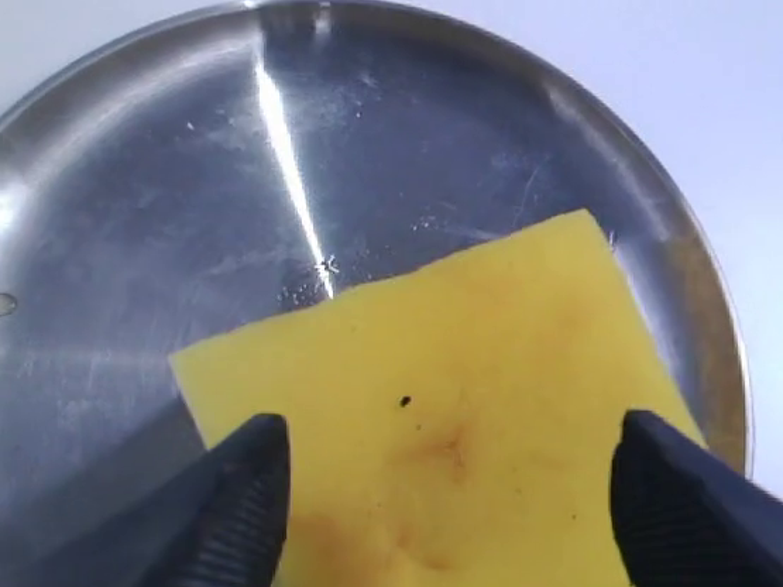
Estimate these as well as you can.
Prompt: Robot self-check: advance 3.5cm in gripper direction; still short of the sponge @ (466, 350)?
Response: yep

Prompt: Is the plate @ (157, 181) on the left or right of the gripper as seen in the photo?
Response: left

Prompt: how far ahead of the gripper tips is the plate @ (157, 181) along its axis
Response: 12.9cm

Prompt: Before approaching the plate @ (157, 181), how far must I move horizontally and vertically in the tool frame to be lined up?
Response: 9.8cm to the left, then 2.9cm up

